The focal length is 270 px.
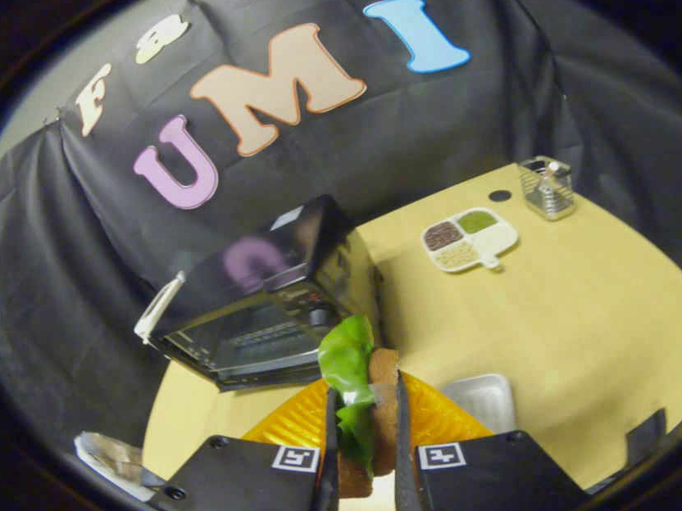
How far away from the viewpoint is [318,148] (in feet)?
2.07

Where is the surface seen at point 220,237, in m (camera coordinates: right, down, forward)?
(-0.394, -0.070, 0.818)

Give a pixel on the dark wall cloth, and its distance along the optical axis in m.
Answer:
(411,128), 0.574 m

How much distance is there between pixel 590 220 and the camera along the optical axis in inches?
12.17

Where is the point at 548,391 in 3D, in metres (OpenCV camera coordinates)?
(0.217, 0.164, 0.185)

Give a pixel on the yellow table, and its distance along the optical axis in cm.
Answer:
(575, 317), 23.0 cm

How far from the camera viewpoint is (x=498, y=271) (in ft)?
1.16

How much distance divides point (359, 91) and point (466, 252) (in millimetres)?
491

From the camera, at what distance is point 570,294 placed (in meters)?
0.26

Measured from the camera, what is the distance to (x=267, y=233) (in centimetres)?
40.1

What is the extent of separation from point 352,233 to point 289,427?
0.36 m

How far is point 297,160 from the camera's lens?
0.65 meters

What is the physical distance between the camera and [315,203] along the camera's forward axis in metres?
0.41

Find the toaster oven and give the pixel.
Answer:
(256, 309)

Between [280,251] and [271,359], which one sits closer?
[280,251]

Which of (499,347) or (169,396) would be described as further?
(169,396)

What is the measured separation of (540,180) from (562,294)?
240 millimetres

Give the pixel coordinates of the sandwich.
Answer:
[361,406]

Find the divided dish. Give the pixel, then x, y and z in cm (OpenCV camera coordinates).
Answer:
(470, 239), at (22.0, -3.4, 42.4)

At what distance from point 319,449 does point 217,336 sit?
1.498 feet

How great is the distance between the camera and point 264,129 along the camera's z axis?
23.38 inches

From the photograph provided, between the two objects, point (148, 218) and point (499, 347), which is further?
point (148, 218)

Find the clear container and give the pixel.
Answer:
(547, 186)
